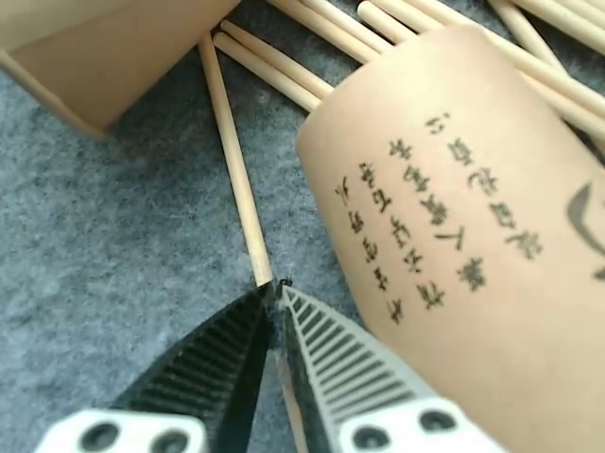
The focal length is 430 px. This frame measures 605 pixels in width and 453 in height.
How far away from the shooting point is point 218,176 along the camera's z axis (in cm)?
14.2

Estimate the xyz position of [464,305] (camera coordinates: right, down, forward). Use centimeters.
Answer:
(2.9, 1.4, 7.5)

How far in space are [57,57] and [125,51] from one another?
0.017m

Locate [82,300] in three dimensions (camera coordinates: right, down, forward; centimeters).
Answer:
(-7.2, 2.4, 14.0)

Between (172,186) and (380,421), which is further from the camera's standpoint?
(172,186)

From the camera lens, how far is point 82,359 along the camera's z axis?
0.138 m

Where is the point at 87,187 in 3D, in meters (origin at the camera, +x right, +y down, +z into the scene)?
(-0.073, -0.013, 0.145)

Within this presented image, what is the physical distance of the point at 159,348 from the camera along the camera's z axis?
0.449 feet

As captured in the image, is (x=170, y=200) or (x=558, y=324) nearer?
(x=558, y=324)

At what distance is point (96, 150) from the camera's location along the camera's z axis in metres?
0.147

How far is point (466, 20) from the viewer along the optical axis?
136 mm

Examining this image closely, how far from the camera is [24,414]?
13.7cm

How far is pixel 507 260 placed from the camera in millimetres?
73

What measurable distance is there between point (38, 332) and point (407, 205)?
12.8 centimetres

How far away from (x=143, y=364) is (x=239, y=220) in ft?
0.181

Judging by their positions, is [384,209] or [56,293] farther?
[56,293]

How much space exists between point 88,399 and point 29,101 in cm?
10.4

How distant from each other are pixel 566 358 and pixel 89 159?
0.146 m

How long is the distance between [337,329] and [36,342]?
10.4cm

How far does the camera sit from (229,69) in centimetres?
14.7

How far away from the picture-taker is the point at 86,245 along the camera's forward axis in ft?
0.468
